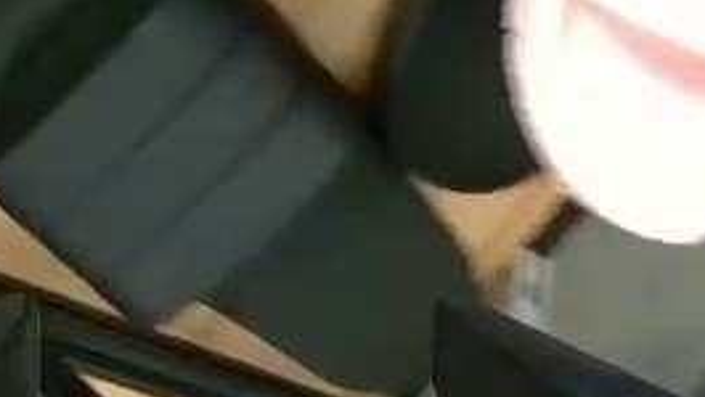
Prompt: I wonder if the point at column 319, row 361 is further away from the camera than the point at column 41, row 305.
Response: yes

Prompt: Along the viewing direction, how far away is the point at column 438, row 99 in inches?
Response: about 14.2 inches

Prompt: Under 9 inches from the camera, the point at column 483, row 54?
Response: no

